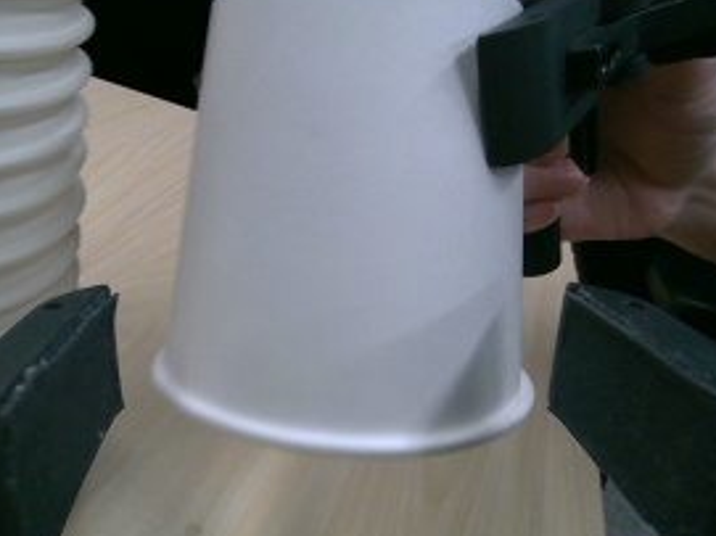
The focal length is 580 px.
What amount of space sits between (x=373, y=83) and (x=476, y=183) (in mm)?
26

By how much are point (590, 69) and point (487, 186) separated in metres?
0.03

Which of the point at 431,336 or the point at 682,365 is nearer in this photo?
the point at 682,365

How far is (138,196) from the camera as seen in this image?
387mm

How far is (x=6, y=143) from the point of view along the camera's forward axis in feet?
0.37

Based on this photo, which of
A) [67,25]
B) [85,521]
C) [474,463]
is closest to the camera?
[67,25]

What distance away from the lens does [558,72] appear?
104mm

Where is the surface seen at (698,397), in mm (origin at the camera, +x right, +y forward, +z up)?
(39, 72, -15)

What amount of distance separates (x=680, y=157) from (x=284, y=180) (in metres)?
0.17

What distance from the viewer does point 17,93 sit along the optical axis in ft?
0.36

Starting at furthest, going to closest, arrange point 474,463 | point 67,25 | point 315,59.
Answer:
1. point 474,463
2. point 67,25
3. point 315,59

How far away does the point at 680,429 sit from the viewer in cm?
7.4

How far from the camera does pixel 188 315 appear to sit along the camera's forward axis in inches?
4.40

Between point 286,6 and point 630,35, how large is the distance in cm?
7.3

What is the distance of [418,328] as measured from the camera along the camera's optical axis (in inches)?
4.12

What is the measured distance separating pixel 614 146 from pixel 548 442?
14.8 centimetres

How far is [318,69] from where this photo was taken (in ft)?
0.32

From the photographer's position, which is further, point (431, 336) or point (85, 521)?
point (85, 521)

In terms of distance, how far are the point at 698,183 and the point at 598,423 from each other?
0.19 m

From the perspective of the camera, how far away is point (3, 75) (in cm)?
10.6

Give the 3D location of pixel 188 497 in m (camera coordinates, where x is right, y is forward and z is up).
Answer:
(-0.064, 0.208, -0.087)

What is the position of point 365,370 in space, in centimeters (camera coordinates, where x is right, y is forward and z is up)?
(0.1, 10.3, -1.8)
